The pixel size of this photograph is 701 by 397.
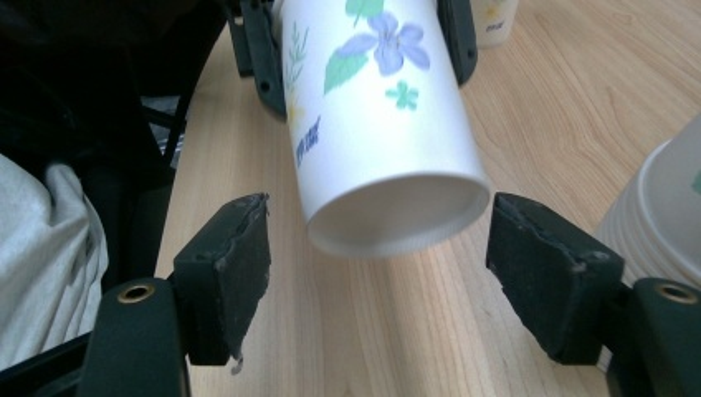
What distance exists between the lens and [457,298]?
200 mm

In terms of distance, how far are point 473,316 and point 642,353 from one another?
0.14 m

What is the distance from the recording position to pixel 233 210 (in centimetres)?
8.1

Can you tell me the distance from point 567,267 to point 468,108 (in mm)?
241

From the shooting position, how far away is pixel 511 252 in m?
0.08

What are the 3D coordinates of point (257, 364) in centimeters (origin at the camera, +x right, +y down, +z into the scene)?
(-5.2, 9.4, 20.1)

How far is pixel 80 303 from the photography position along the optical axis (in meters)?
0.23

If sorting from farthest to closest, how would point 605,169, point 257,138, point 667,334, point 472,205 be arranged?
point 257,138, point 605,169, point 472,205, point 667,334

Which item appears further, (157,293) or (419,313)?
(419,313)

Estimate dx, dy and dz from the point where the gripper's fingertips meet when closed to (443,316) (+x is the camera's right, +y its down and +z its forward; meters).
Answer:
(0.043, 0.058, 0.084)

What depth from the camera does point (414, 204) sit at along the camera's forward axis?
4.20 inches

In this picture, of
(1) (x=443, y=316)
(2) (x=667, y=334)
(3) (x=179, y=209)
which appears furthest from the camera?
(3) (x=179, y=209)

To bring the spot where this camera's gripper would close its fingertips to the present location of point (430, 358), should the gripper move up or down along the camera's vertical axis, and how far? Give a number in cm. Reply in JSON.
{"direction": "down", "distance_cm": 7.6}

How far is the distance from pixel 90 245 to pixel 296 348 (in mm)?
188

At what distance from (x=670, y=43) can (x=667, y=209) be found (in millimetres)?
273

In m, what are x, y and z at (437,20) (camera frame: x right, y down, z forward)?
(0.028, -0.056, 0.113)

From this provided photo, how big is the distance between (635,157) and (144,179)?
44.0 cm

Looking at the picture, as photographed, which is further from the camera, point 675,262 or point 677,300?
point 675,262

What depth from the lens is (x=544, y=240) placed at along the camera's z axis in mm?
72

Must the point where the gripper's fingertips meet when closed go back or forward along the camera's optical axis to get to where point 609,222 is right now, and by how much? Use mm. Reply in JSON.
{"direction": "forward", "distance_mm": 24}

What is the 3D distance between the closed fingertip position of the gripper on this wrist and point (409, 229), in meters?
0.01

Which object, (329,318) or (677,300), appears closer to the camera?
(677,300)

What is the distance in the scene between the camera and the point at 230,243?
2.73 inches

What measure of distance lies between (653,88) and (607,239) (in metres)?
0.20

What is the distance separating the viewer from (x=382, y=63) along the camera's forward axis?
0.10m

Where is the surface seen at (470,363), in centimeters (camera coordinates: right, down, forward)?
(6.1, 8.3, 18.1)

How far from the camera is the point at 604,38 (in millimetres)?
300
